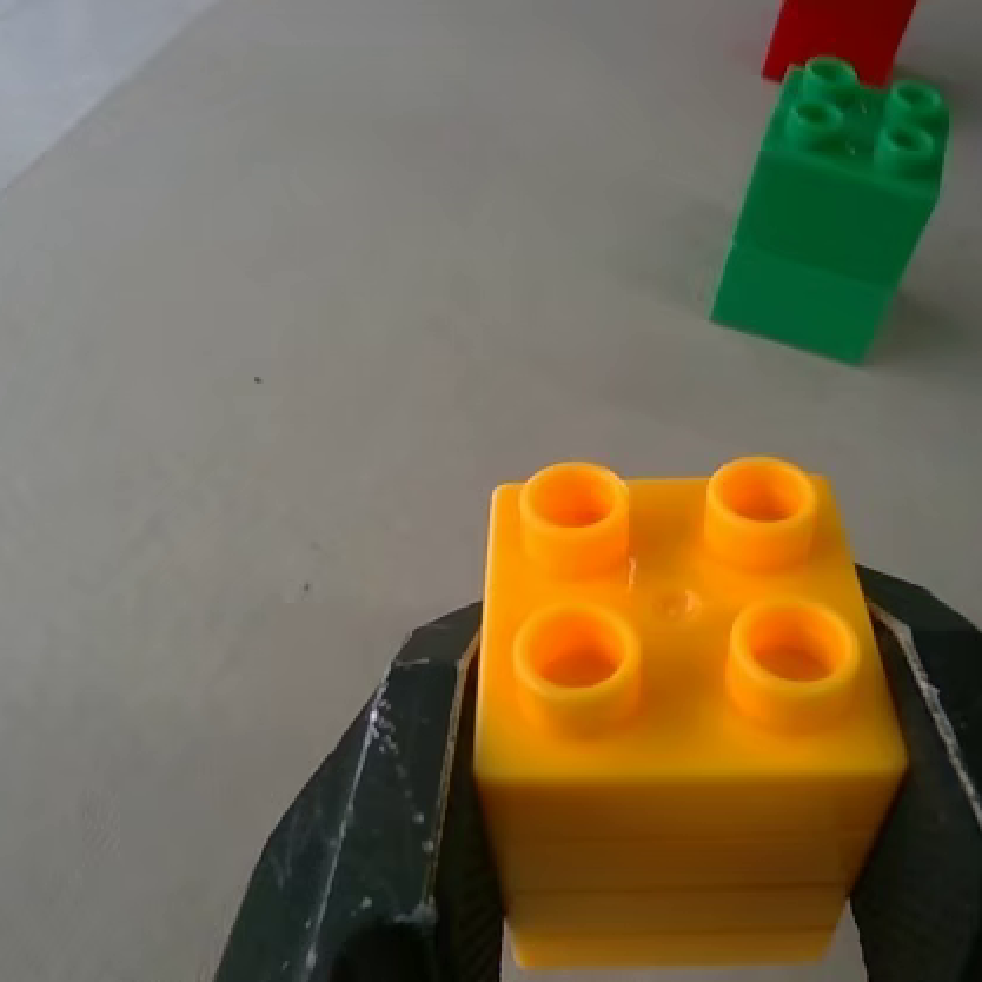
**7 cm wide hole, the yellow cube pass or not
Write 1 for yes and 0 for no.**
1

